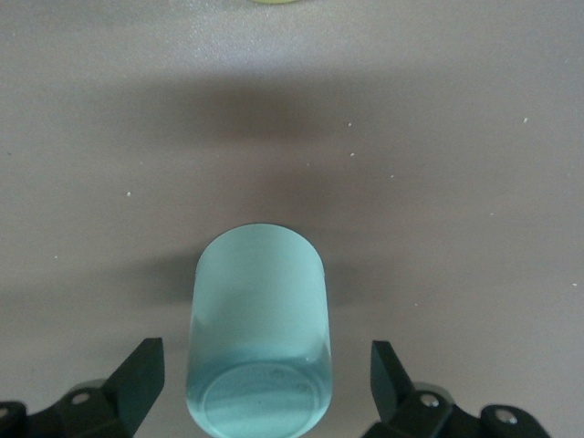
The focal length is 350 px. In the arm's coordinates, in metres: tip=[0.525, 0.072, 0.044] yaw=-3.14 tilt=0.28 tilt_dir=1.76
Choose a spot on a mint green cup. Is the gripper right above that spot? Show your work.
Mint green cup: at (260, 376)
Going straight down, the gripper lands at: (271, 348)
Offset right in the image ≈ -0.004 m
Offset up in the image ≈ 0.021 m, after correcting for the viewing angle (in raw pixels, the point is below the landing spot)
Image right, in the arm's axes = (cos(yaw), sin(yaw)) = (cos(-3.14), sin(-3.14)) = (-1.000, -0.002)
Image up, in the arm's axes = (-sin(yaw), cos(yaw)) = (0.002, -1.000)
Move = offset right × image right + offset up × image up = -0.004 × (-1.000, -0.002) + 0.021 × (0.002, -1.000) = (0.004, -0.021) m
New position = tip + move = (0.525, 0.072) + (0.004, -0.021) = (0.529, 0.051) m
Distance to move = √(0.004² + (-0.021)²) = 0.021 m
Lined up (within 0.02 m)? 0.021 ≥ 0.02, so no
